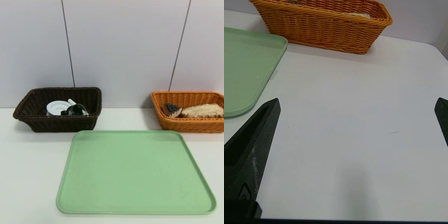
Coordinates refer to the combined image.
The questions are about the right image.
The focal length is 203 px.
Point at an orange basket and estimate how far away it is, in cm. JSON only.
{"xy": [325, 26], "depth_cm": 42.5}
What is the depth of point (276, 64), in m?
0.355
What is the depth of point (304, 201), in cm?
17.8
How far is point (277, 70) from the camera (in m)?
0.346
